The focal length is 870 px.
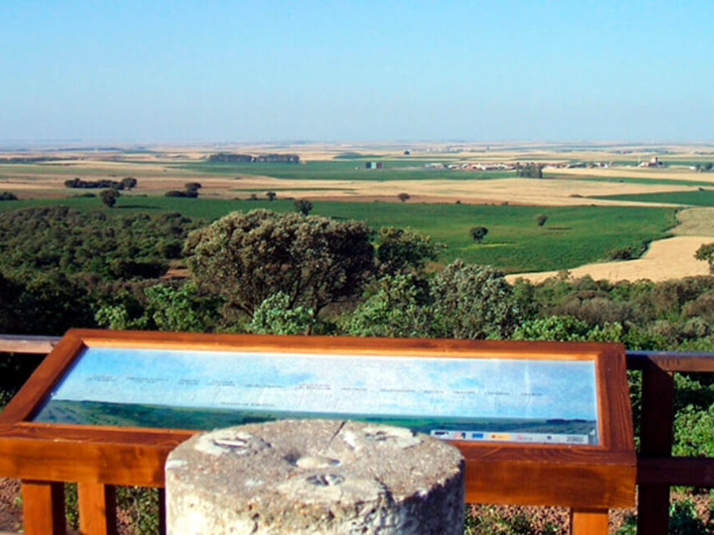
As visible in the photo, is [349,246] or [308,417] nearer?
[308,417]

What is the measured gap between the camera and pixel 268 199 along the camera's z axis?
262ft

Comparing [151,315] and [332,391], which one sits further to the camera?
[151,315]

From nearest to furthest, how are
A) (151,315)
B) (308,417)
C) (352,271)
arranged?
(308,417), (151,315), (352,271)

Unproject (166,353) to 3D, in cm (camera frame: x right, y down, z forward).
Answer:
(-68, 31, 315)

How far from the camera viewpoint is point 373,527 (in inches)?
59.9

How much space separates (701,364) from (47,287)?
60.1ft

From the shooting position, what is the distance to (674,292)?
27.3 meters

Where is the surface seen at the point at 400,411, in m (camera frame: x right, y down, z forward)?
(0.13, 0.45, 2.70)

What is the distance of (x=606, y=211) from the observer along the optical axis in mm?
78536

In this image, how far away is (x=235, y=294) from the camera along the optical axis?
24053mm

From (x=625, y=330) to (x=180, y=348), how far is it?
13.0m

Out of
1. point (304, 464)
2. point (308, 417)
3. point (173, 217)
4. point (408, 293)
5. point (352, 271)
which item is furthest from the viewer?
point (173, 217)

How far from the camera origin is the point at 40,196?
77541mm

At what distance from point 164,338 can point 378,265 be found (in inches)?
897

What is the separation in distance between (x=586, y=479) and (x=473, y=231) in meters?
55.0

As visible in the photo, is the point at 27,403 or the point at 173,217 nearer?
the point at 27,403

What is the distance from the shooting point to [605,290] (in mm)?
31654

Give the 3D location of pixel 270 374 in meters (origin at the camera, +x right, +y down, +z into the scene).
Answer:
(-0.29, 0.36, 2.95)

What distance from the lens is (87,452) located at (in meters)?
2.63

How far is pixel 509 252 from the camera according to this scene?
49.7 meters

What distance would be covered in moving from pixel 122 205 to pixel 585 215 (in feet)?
128

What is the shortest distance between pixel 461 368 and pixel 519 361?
199mm
